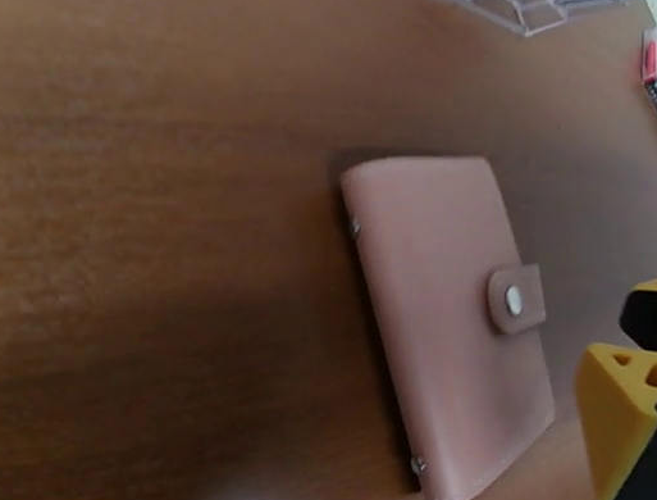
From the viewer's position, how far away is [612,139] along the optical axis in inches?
12.52

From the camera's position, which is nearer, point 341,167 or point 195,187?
point 195,187

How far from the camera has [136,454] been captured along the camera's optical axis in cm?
11.2

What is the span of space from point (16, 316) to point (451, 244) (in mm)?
128

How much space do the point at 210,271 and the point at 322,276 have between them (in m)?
0.034

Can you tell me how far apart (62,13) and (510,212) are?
0.184 metres

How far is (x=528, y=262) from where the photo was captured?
21.8cm

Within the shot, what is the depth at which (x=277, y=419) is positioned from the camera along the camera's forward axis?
0.136 meters

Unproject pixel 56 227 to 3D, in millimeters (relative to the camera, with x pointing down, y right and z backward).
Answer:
(-6, -63, -113)

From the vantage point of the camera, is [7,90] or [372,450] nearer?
[7,90]

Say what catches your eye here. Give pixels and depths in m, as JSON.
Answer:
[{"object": "holder", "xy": [443, 326], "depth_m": 0.159}]

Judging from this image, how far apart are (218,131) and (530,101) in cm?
17.7

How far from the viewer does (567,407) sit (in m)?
0.216

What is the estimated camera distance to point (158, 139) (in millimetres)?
133

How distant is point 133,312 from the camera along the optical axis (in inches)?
4.74

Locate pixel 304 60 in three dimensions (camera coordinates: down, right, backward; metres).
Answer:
(-0.061, -0.009, -0.168)

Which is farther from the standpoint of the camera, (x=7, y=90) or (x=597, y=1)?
(x=597, y=1)

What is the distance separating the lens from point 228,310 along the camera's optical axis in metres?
0.135
